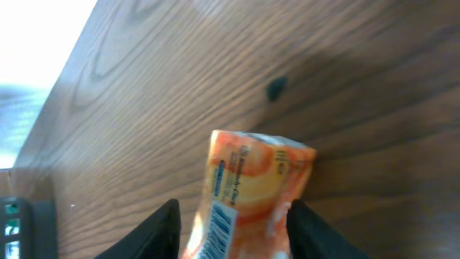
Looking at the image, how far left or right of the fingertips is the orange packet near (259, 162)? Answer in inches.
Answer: right: 0.4
